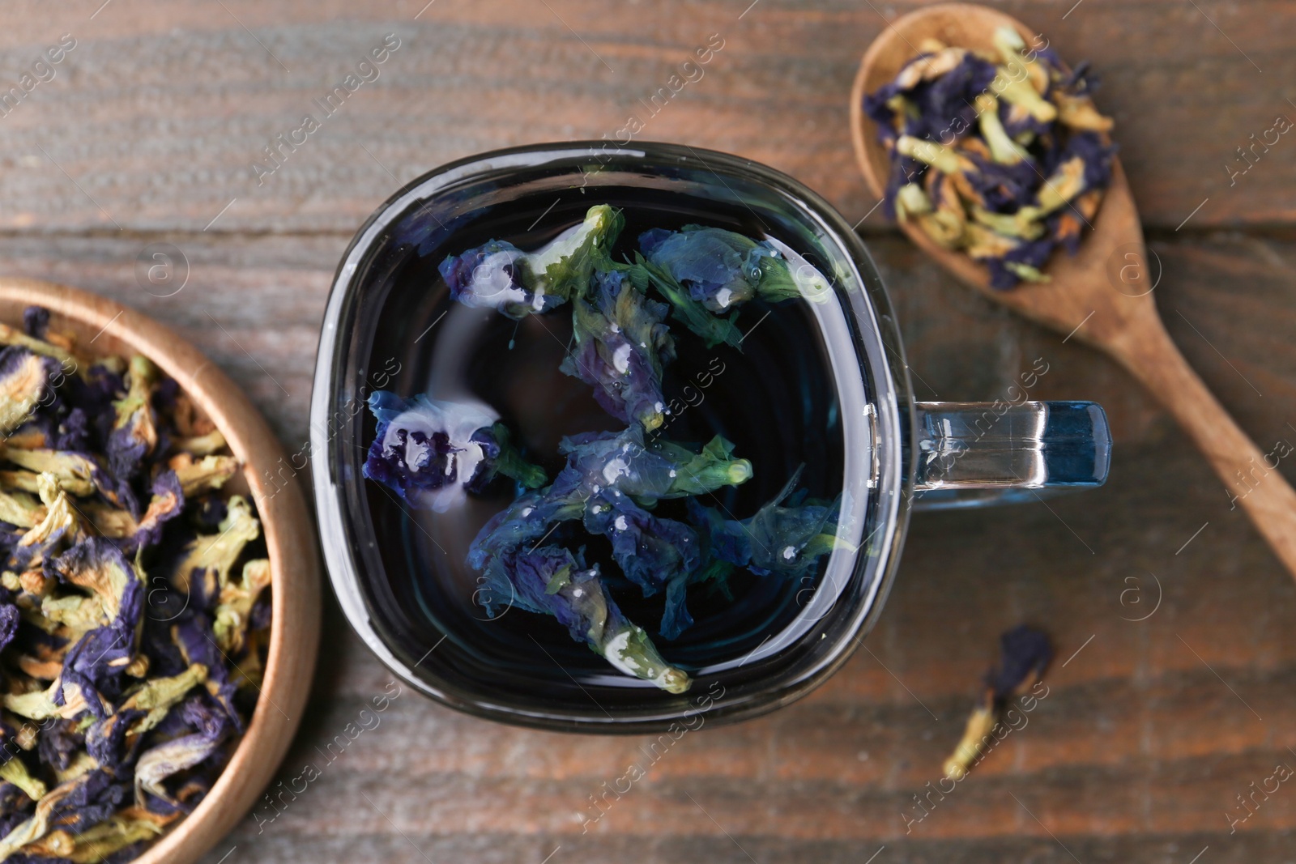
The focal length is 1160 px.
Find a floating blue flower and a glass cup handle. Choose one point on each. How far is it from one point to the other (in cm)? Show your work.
Floating blue flower: pixel (650, 466), depth ≈ 15.2 cm
Glass cup handle: pixel (1008, 449), depth ≈ 17.1 cm
Offset in the image plane ≈ 5.3 cm
Depth offset = 17.1 - 15.2 = 1.9 cm
Distance = √(offset in the image plane² + depth offset²) = √(5.3² + 1.9²) = 5.6 cm
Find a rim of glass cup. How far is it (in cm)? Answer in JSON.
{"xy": [865, 338], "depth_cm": 16.3}
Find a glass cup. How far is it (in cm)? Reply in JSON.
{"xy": [765, 407], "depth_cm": 17.9}
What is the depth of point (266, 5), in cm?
25.2
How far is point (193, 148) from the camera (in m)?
0.250
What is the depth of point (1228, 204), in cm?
25.0
